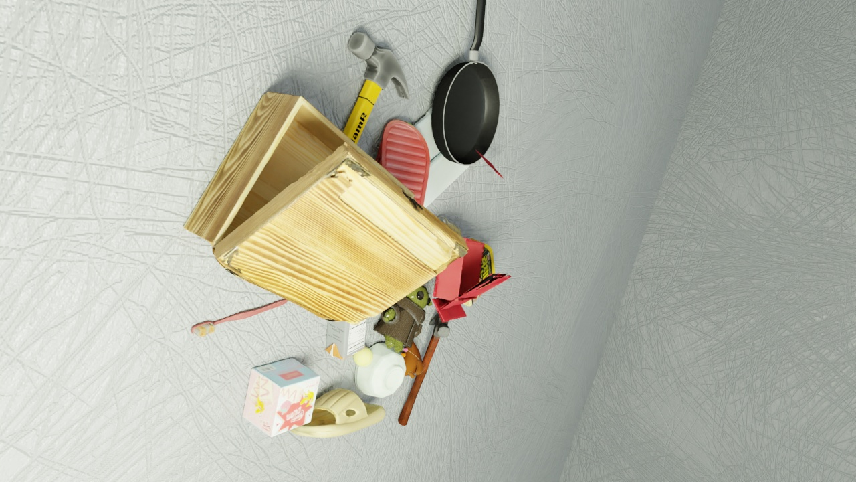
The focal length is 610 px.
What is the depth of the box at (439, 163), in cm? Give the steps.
Endpoints: (414, 123), (454, 182)
Physical span ≈ 14.3 cm
Span in pixels = √((454 − 414)² + (182 − 123)²) = 71 px
Distance from the camera = focal length × physical span ÷ span in pixels = 610 × 14.3 ÷ 71 = 122.9 cm
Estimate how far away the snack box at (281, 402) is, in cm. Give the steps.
Endpoints: (281, 360), (281, 434)
Physical span ≈ 12.7 cm
Span in pixels = 434 − 360 = 74 px
Distance from the camera = focal length × physical span ÷ span in pixels = 610 × 12.7 ÷ 74 = 104.7 cm
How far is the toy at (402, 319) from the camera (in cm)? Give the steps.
Endpoints: (374, 330), (428, 292)
Physical span ≈ 13.8 cm
Span in pixels = √((428 − 374)² + (330 − 292)²) = 66 px
Distance from the camera = focal length × physical span ÷ span in pixels = 610 × 13.8 ÷ 66 = 127.5 cm
